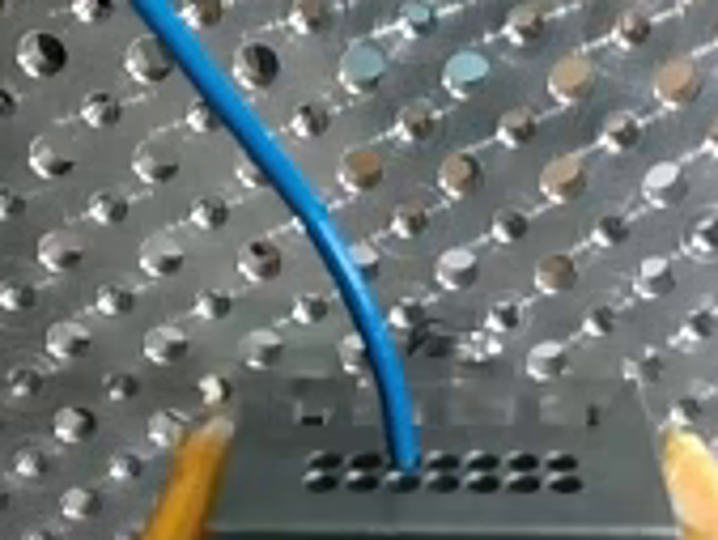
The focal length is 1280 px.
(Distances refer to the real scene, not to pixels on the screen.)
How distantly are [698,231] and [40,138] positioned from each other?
0.431 ft

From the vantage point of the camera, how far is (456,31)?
0.789 ft

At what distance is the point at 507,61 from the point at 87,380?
11.1 cm

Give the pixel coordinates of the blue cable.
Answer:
[214, 99]

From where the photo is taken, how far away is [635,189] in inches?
9.86

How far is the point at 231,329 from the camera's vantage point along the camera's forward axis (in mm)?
268

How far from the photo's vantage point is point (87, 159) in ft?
0.836

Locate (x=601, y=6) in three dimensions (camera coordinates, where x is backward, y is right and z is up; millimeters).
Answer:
(-237, 45, 49)

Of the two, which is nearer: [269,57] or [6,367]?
[269,57]

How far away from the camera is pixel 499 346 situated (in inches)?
10.47

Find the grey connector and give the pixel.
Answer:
(435, 495)

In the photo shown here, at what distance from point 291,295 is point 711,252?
86 mm

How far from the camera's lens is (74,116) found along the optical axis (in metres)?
0.252

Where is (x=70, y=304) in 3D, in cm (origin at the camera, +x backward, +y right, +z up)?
(-26.8, -6.0, -0.7)

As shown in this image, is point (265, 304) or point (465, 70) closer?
point (465, 70)

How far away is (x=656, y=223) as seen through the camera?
25.3 centimetres

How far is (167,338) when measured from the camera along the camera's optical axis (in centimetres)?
27.0

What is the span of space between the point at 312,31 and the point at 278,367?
0.237 feet
